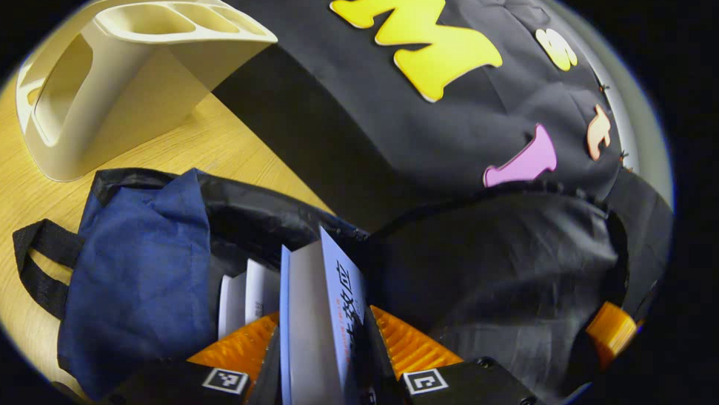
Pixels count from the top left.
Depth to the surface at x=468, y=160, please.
49.1 centimeters
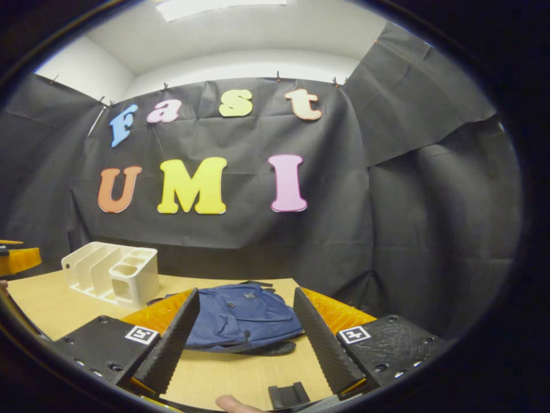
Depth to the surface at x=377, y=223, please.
69.7 centimeters
